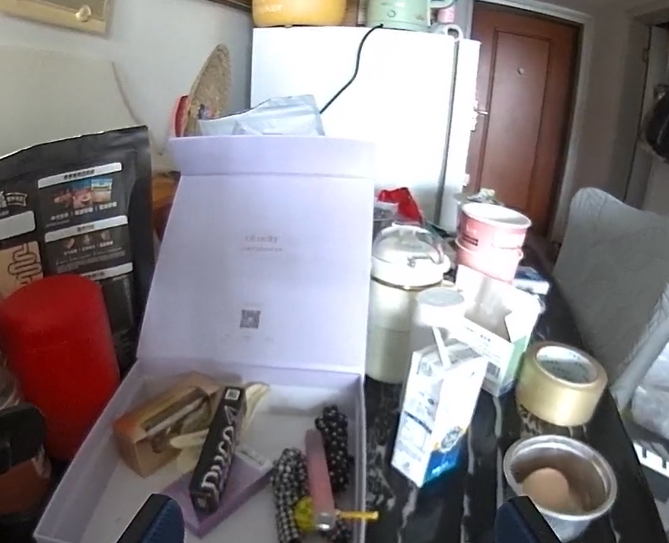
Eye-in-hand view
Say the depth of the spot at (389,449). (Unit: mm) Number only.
408
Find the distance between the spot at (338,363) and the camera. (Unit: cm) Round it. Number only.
42
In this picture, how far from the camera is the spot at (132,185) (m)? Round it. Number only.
0.43
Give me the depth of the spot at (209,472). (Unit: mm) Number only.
312
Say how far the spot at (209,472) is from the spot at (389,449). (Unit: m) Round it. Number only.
0.17
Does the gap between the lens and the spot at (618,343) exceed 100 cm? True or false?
false
